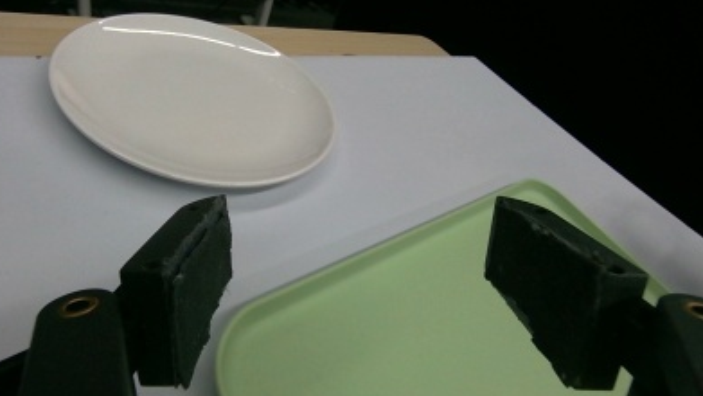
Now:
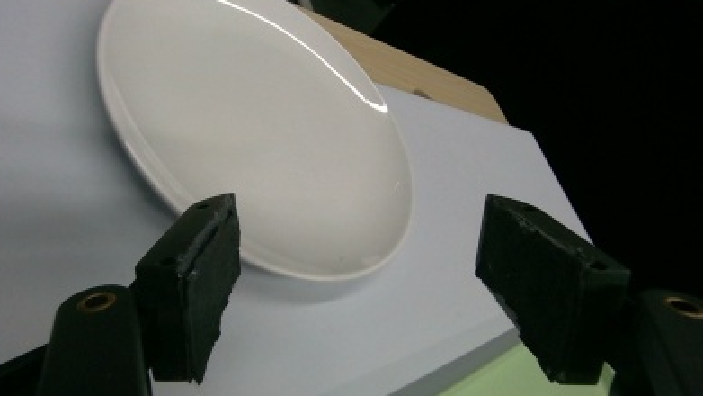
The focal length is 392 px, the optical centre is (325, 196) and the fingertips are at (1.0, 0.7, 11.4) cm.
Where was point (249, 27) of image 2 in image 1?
[175, 45]
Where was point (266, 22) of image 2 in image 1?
[186, 37]
